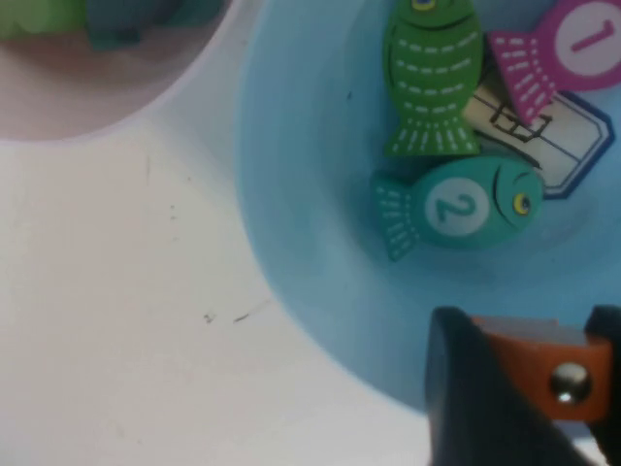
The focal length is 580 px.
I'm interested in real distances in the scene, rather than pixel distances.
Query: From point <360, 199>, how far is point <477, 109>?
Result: 37 mm
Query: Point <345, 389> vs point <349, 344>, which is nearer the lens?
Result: Point <349, 344>
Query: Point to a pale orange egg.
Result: No pale orange egg in view
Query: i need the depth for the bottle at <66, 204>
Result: Not visible
